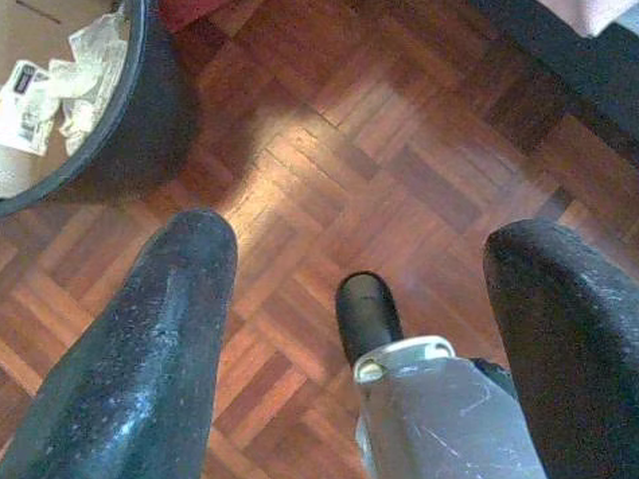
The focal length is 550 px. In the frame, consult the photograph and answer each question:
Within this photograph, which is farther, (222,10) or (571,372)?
(222,10)

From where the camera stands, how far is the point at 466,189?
650 mm

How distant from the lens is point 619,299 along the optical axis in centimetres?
7.0

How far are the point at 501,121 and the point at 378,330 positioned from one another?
28.9 cm

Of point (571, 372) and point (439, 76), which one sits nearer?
point (571, 372)

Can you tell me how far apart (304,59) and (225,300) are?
0.605 m

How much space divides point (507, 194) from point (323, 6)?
1.049 feet

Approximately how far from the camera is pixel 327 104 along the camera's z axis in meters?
0.654

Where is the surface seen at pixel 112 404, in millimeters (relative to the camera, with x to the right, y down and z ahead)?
(-21, 17, 56)

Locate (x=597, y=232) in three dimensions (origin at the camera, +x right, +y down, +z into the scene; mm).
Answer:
(331, -9, 644)

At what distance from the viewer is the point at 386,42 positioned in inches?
25.51

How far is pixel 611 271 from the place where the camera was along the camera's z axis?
7.7cm

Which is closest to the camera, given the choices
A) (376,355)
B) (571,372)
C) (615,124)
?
(571,372)

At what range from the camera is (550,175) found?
2.115 feet

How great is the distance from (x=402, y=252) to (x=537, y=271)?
22.69 inches

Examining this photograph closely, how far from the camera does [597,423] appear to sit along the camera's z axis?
6.8 cm

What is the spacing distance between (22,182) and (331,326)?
1.209 feet

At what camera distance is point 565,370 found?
0.075 metres

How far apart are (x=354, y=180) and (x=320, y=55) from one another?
15.8cm

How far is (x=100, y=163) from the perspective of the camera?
411mm

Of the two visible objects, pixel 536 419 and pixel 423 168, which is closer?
pixel 536 419

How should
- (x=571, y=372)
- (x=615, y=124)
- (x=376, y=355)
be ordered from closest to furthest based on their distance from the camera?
1. (x=571, y=372)
2. (x=376, y=355)
3. (x=615, y=124)

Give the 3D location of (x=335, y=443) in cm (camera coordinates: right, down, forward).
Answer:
(1.9, 24.3, 66.2)
